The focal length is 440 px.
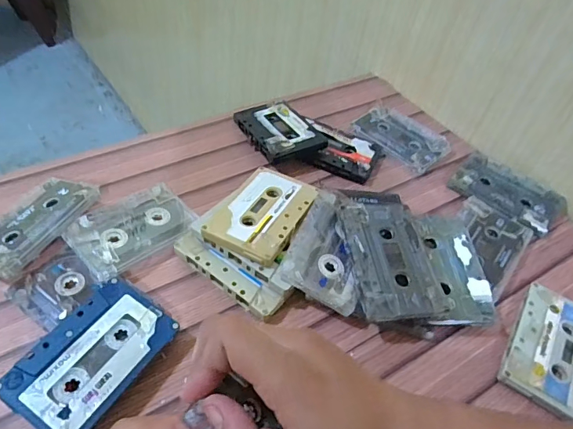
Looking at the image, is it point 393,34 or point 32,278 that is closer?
point 32,278

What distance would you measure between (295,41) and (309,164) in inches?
13.84

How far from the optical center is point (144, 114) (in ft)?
5.204

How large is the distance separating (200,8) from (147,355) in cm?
86.3

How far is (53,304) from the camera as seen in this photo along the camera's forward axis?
0.309 meters

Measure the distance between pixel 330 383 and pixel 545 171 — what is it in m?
0.370

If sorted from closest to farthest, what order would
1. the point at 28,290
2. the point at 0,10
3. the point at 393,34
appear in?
the point at 28,290 < the point at 393,34 < the point at 0,10

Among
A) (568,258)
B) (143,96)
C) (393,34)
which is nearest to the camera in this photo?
(568,258)

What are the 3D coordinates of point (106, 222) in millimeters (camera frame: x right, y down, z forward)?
(-150, 7, 360)

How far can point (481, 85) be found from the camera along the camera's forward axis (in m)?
0.484

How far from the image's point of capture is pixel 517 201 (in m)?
0.446

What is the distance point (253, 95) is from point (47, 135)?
1.020 metres

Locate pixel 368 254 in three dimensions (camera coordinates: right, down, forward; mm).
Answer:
(63, 31, 346)

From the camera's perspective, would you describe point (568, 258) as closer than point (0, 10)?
Yes

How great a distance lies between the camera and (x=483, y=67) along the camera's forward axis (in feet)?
1.556

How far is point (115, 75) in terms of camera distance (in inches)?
66.71

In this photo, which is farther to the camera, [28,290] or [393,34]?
[393,34]

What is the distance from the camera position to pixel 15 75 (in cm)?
177.9

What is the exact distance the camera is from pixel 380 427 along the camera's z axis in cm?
21.6

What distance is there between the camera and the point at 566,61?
41.1cm

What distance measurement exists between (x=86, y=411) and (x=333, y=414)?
153 millimetres

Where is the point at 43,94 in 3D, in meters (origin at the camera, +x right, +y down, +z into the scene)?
(-0.973, -0.482, 1.710)

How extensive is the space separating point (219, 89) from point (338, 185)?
2.134 feet
